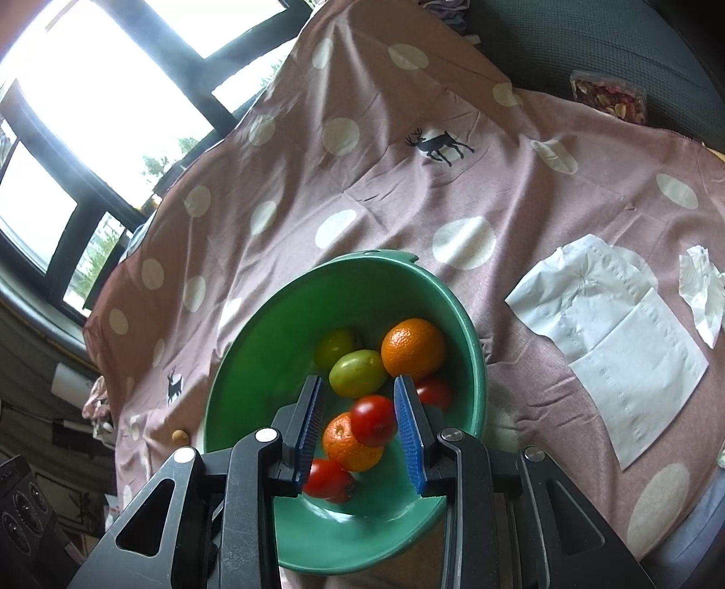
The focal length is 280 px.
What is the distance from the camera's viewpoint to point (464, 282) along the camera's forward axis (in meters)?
0.224

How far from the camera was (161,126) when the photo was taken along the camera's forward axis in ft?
2.521

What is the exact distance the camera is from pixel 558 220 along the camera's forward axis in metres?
0.209

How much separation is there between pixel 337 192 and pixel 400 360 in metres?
0.322

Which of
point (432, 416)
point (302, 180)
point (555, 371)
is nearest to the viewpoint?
point (432, 416)

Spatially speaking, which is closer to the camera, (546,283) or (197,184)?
(546,283)

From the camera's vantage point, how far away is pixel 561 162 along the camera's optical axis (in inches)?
9.30

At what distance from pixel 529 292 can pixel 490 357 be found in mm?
60

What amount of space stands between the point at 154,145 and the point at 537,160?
4.501 ft

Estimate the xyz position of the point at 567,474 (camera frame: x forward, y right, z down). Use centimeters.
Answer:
(11.0, 12.2, 9.7)

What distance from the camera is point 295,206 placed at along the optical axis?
17.21 inches

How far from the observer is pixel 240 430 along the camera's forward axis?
201 mm

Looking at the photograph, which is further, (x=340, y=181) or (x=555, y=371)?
(x=340, y=181)

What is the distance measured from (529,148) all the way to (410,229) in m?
0.191

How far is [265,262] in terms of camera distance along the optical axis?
1.343 ft

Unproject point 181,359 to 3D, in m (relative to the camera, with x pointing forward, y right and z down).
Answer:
(0.428, -0.328, 0.090)

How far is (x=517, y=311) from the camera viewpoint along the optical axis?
184 millimetres
